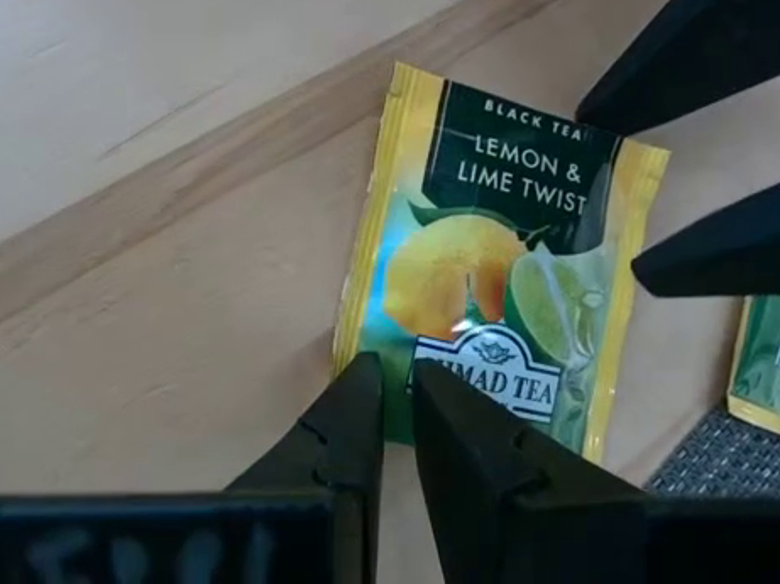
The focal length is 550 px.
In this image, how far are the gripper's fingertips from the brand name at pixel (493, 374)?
The gap is 1.9 cm.

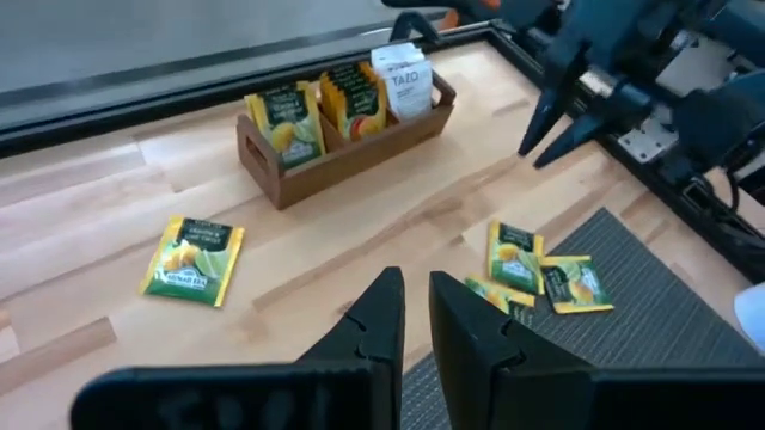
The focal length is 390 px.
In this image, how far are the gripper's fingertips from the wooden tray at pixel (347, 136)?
The gap is 32.0 cm.

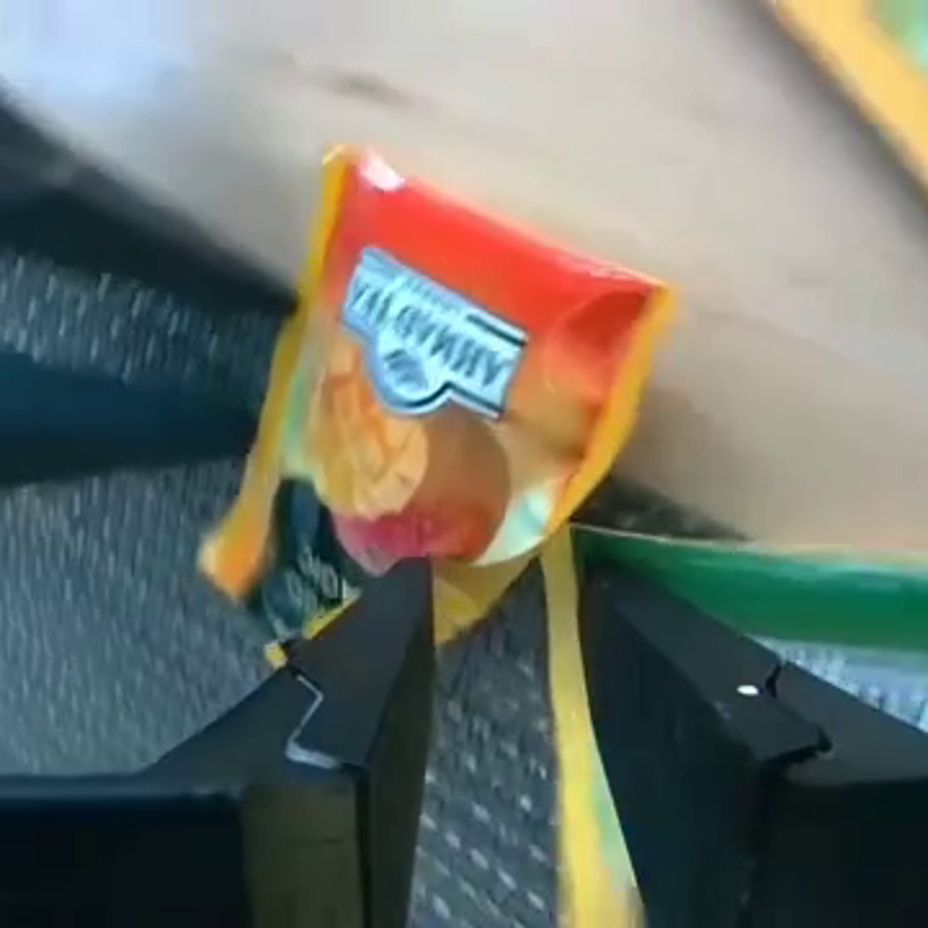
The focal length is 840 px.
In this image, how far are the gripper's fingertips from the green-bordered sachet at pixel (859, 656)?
The gap is 4.0 cm.

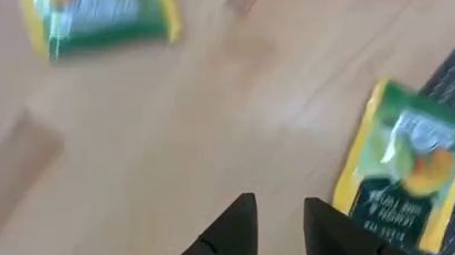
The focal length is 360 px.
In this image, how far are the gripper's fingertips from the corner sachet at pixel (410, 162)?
The gap is 11.0 cm.

